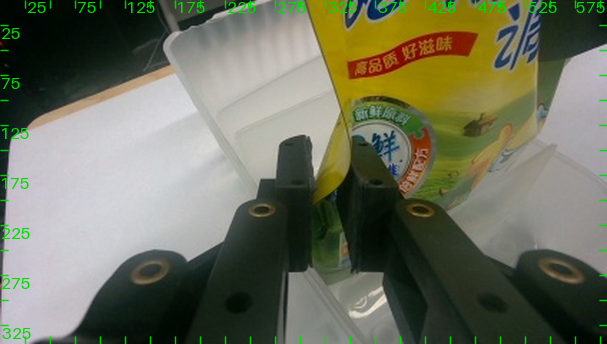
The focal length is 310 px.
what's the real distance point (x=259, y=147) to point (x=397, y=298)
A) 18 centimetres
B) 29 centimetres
A) 18 centimetres
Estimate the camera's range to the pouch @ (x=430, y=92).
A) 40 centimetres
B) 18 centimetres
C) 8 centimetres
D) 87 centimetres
C) 8 centimetres
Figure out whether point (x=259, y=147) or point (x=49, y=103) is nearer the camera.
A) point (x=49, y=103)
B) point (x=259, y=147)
B) point (x=259, y=147)
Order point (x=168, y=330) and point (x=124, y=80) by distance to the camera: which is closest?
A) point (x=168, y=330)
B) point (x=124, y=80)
A) point (x=168, y=330)
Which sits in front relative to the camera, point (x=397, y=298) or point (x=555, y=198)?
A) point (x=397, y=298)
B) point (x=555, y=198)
A) point (x=397, y=298)
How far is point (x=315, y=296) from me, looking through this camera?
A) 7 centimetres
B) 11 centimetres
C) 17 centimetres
C) 17 centimetres
